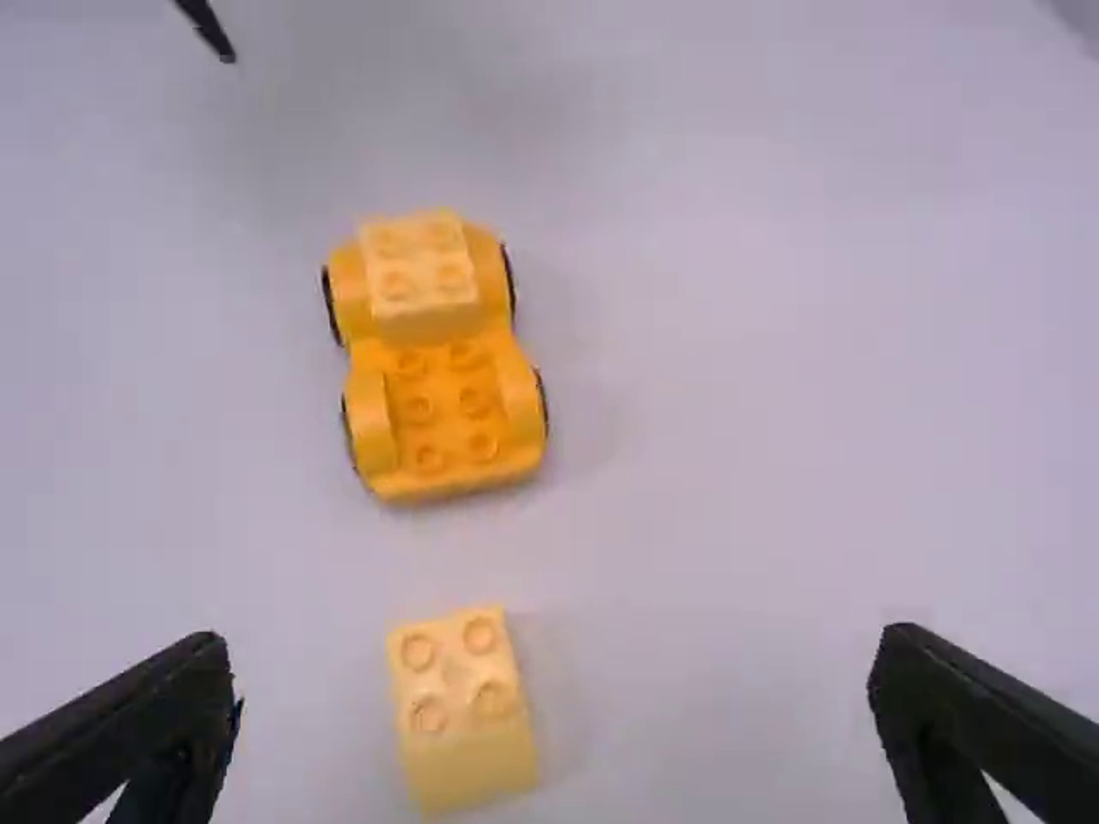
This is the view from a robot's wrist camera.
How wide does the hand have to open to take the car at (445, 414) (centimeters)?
Just about 5.2 centimeters.
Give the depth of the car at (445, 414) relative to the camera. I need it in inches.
That's 7.8 inches.
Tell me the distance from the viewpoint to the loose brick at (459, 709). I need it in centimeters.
Depth: 16.8 centimeters.
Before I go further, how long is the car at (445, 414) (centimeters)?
Around 8.8 centimeters long.
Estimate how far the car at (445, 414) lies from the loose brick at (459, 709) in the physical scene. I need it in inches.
Looks like 3.2 inches.
